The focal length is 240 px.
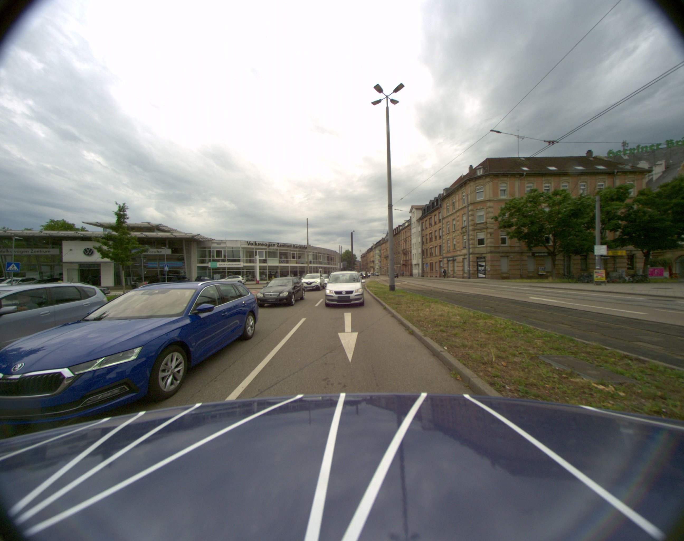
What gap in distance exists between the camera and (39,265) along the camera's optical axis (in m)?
32.3

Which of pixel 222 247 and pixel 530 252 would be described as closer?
pixel 530 252

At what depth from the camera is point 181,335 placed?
3461 mm

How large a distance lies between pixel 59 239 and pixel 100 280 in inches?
267

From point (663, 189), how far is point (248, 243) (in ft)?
176

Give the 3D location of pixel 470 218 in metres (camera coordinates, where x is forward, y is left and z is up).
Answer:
(37.03, -19.58, 8.45)

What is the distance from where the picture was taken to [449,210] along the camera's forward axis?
44.2 metres

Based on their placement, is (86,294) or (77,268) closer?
(86,294)

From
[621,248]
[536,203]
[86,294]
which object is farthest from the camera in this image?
[621,248]

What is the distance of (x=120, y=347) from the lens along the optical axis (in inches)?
111

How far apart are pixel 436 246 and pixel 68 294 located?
52.4m

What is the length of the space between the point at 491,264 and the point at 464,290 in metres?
20.1

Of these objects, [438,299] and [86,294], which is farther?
[438,299]

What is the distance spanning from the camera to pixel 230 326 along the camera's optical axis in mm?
4793

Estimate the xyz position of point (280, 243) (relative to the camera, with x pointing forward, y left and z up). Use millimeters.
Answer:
(43888, 11561, 5369)

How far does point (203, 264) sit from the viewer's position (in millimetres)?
38239

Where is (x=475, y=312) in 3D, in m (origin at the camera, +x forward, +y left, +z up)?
(9.00, -4.97, -1.48)

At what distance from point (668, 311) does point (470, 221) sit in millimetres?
30726

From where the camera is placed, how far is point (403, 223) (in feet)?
248

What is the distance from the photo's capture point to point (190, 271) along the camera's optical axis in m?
37.8

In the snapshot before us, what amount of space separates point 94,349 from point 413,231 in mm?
65503

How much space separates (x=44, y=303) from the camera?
18.9 ft

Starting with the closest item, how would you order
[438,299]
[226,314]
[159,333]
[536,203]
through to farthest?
[159,333]
[226,314]
[438,299]
[536,203]
